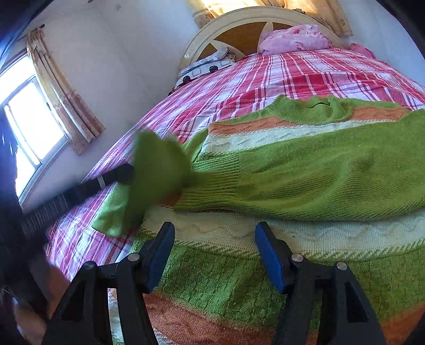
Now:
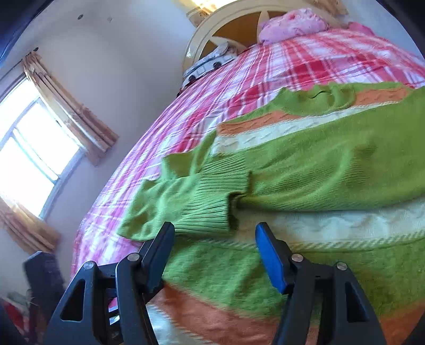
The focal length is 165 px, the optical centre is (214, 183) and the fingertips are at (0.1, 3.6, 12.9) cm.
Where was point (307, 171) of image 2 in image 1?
[305, 179]
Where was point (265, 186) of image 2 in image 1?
[260, 191]
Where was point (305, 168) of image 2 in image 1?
[303, 176]
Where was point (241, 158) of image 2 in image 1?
[234, 160]
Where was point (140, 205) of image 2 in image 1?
[119, 199]
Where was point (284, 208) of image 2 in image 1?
[280, 215]
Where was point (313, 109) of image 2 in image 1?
[310, 118]
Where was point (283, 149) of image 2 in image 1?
[280, 154]
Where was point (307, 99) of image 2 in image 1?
[305, 108]
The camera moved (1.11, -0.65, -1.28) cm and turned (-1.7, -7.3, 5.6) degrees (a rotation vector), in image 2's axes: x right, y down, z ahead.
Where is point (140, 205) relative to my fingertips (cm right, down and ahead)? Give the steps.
Same point in image 1: (119, 199)
Lens distortion: too large to triangulate
Depth by eye ≈ 26.9 cm
Right of the camera ≈ -13.1 cm
Down from the camera ≈ 3.9 cm
From the fingertips = (right, down, depth) − fingertips = (-13.1, 3.9, 26.9) − (0.1, 3.6, 12.9) = (-13.2, 0.3, 14.0) cm
Between the fingers? no
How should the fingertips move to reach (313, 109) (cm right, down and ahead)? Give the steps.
Same point in image 1: (310, 118)
Lens distortion: too large to triangulate
Depth by eye ≈ 17.2 cm
Right of the camera ≈ 13.1 cm
Down from the camera ≈ -9.8 cm
From the fingertips = (right, down, depth) − fingertips = (13.1, -9.8, 17.2) − (0.1, 3.6, 12.9) = (13.0, -13.4, 4.3) cm
Between the fingers? no
